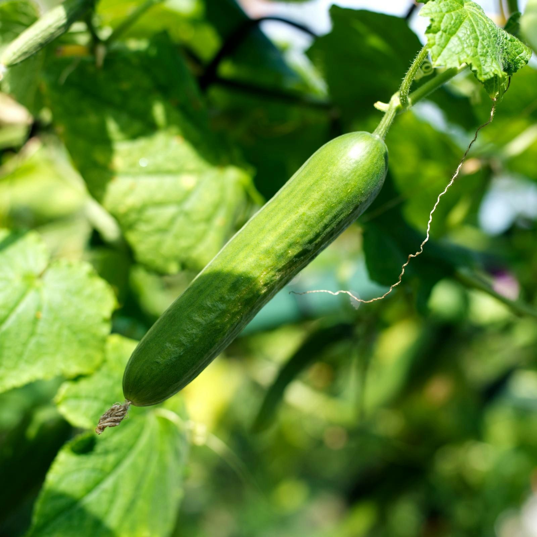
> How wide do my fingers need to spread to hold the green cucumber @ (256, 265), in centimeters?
2.9 cm
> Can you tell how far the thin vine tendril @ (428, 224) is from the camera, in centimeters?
38.5 cm
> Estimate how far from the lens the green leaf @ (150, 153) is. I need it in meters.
0.511 m
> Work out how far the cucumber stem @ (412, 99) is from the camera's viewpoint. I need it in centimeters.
37.5 cm
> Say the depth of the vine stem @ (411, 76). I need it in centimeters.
36.5 cm
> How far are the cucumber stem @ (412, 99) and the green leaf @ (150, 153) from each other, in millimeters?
190 mm
